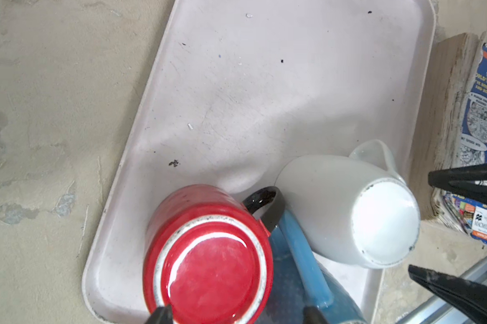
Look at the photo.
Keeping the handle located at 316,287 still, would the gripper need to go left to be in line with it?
no
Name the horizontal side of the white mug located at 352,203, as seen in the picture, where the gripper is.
left
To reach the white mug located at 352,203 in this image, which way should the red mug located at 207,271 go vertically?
up
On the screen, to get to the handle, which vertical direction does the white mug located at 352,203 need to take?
down
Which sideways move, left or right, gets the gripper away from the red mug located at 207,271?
right
